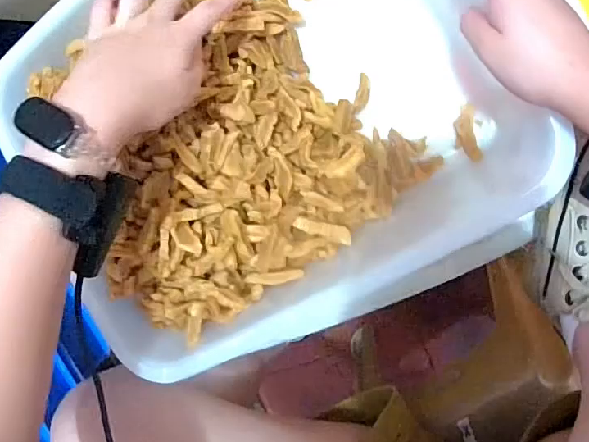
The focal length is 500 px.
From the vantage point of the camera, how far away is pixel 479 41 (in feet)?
0.910

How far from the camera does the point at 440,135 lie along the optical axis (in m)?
0.427

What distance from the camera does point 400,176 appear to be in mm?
431

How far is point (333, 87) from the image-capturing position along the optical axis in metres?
0.439

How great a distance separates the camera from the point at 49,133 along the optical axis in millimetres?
235

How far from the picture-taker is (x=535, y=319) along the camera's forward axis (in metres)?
0.514

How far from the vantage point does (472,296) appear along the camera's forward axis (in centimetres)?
73.7
